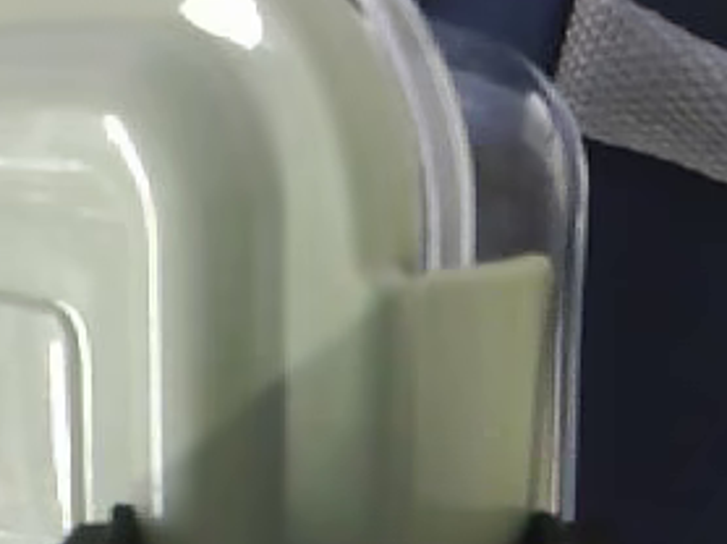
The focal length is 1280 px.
What distance is the point at (19,176) from the camera at?
Answer: The camera is separated from the point at (19,176) by 117 mm.
How far off is the point at (37,270) from whoever took this picture?
Answer: Seen from the camera, the point at (37,270) lies at a depth of 119 mm.
What is the distance between the point at (231,9) and the point at (341,260), measured point to point?
Answer: Between the point at (231,9) and the point at (341,260), the distance is 23 mm.
Give me the depth of the point at (309,521).
Answer: In this image, the depth of the point at (309,521) is roughly 102 mm.
How far away from the viewer does the point at (231,9) sit?
Answer: Measured from the camera, the point at (231,9) is 105 mm away.
Report the point-to-point distance between the point at (37,270) and the point at (309,521).
Answer: Going straight from the point at (37,270) to the point at (309,521) covers 37 mm.
Along the viewing direction, how far away is the point at (158,121)?
Answer: From where the picture was taken, the point at (158,121) is about 104 mm away.
